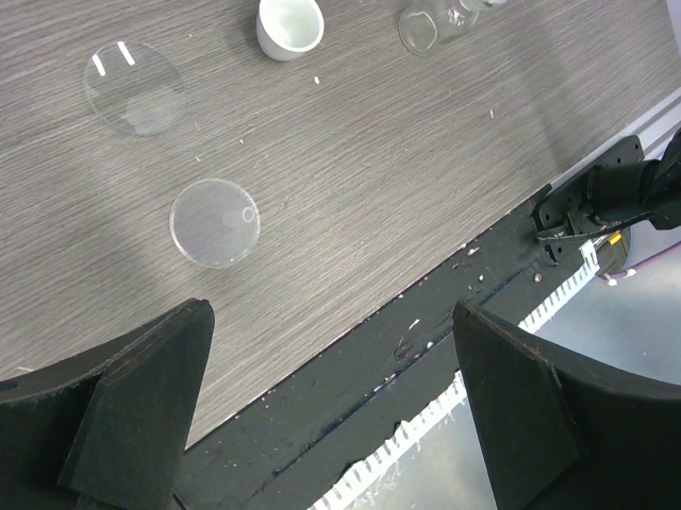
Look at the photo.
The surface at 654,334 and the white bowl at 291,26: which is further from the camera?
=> The surface at 654,334
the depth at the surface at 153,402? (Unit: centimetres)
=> About 10.1 cm
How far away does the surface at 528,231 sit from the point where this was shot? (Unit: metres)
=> About 0.438 m
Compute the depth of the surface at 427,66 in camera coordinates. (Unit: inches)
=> About 14.7 in
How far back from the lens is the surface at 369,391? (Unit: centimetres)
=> About 36.0 cm
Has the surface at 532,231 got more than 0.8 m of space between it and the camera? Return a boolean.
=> False
